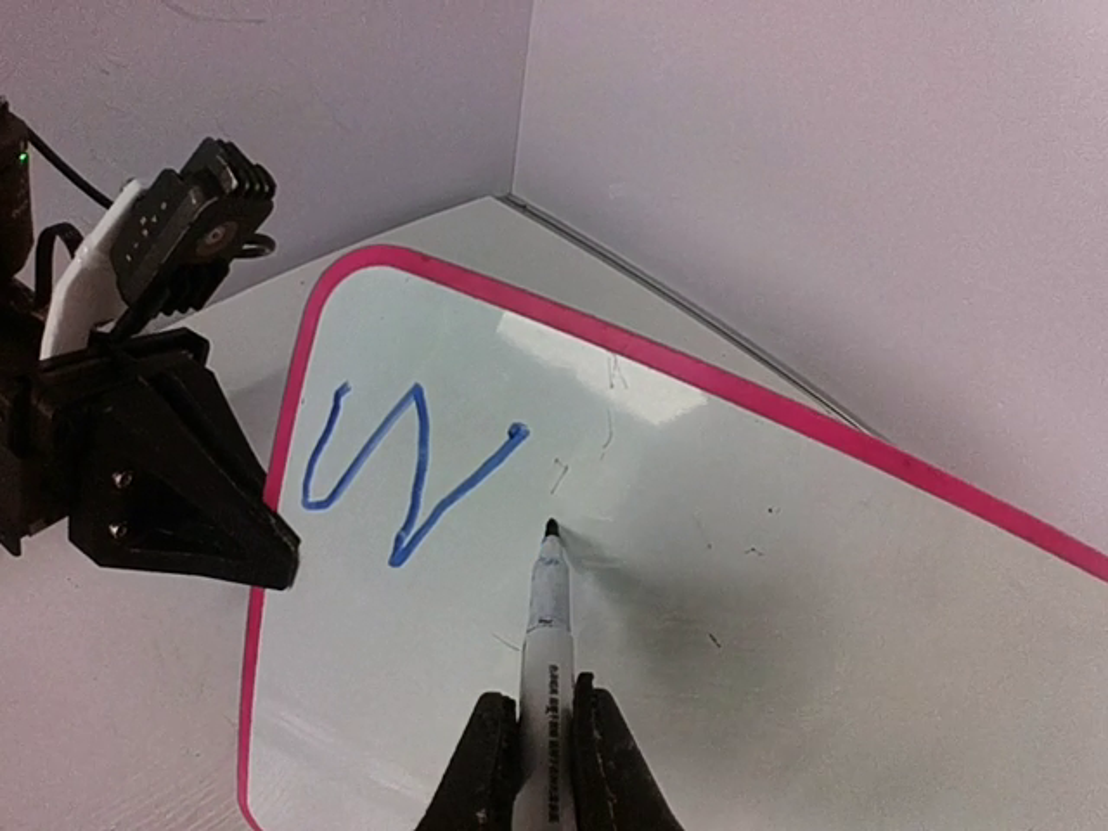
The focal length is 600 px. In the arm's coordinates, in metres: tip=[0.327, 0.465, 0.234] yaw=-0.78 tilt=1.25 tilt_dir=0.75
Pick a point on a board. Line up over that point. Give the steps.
Board: at (821, 624)
Spot straight below the gripper: (554, 713)
Error right in the picture ≈ 0.067 m
Error up in the picture ≈ 0.023 m
Picture right, in the arm's axes = (cos(yaw), sin(yaw)) = (cos(-0.78), sin(-0.78)) = (0.711, -0.703)
Picture up, in the arm's axes = (-sin(yaw), cos(yaw)) = (0.703, 0.711)
Move = error right × picture right + error up × picture up = 0.067 × (0.711, -0.703) + 0.023 × (0.703, 0.711) = (0.064, -0.031) m
Goal = tip + move = (0.327, 0.465) + (0.064, -0.031) = (0.391, 0.434) m
Distance to move = √(0.064² + (-0.031)²) = 0.071 m
Lined up before the move (within 0.02 m)? 0.071 ≥ 0.02, so no
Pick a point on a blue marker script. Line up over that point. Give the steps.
Blue marker script: at (405, 544)
Spot straight below the gripper: (554, 713)
Error right in the picture ≈ -0.035 m
Error up in the picture ≈ 0.057 m
Picture right, in the arm's axes = (cos(yaw), sin(yaw)) = (cos(-0.78), sin(-0.78)) = (0.711, -0.703)
Picture up, in the arm's axes = (-sin(yaw), cos(yaw)) = (0.703, 0.711)
Move = error right × picture right + error up × picture up = -0.035 × (0.711, -0.703) + 0.057 × (0.703, 0.711) = (0.015, 0.065) m
Goal = tip + move = (0.327, 0.465) + (0.015, 0.065) = (0.342, 0.530) m
Distance to move = √(0.015² + 0.065²) = 0.067 m
Lined up before the move (within 0.02 m)? 0.067 ≥ 0.02, so no
